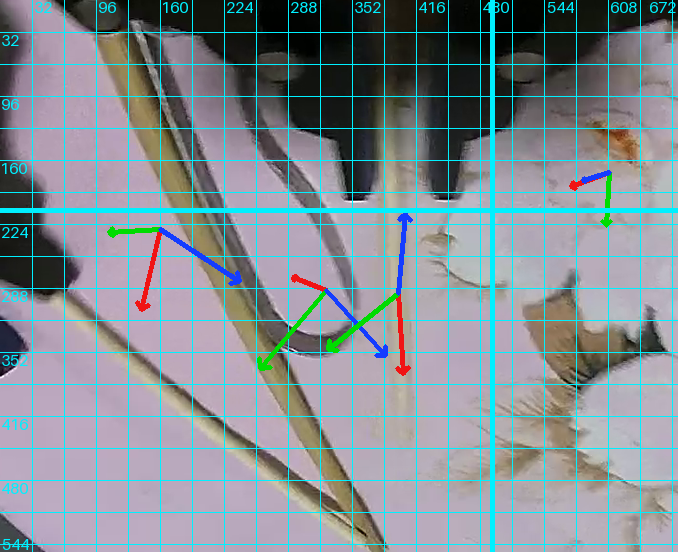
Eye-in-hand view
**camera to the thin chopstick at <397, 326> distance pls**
about 14.1 centimetres

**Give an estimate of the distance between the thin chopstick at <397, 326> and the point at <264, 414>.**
about 4.6 centimetres

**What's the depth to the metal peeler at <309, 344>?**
about 14.6 centimetres

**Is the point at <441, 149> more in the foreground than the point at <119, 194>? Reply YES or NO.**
YES

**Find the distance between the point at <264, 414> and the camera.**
about 15.8 centimetres

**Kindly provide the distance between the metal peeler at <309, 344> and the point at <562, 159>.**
about 7.5 centimetres

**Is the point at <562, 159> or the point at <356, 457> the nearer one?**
the point at <562, 159>

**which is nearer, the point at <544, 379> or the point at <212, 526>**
the point at <544, 379>

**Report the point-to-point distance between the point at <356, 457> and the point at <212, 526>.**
about 6.2 centimetres

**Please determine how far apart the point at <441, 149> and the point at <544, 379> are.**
about 7.1 centimetres

